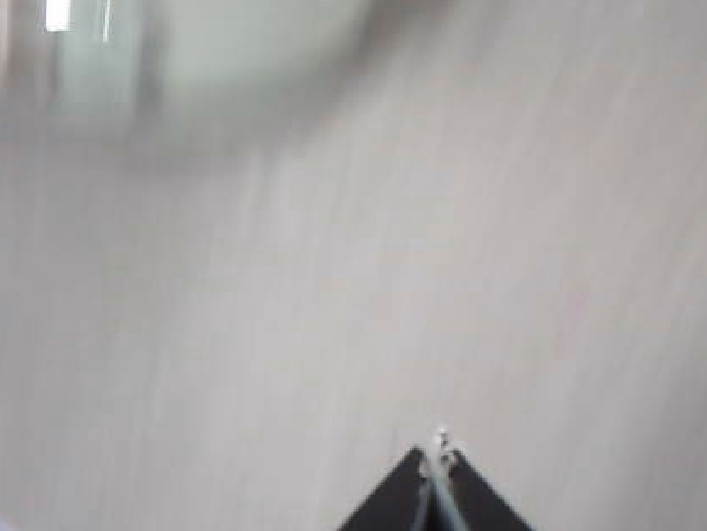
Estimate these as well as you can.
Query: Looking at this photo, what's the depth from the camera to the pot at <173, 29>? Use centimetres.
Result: From the look of it, the pot at <173, 29> is 37.8cm from the camera.
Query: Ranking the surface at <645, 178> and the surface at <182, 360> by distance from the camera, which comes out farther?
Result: Ranking the surface at <645, 178> and the surface at <182, 360> by depth, the farther comes out as the surface at <645, 178>.
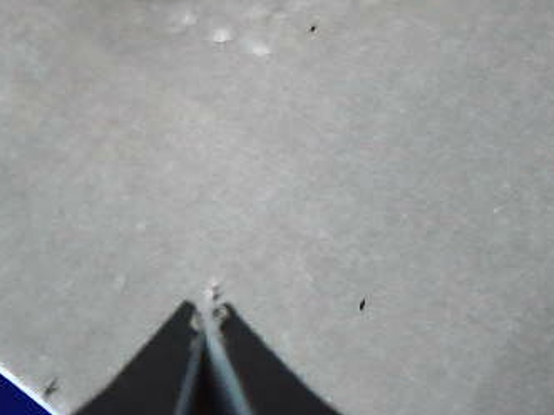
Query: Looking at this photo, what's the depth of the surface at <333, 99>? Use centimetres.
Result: From the look of it, the surface at <333, 99> is 42.8cm from the camera.
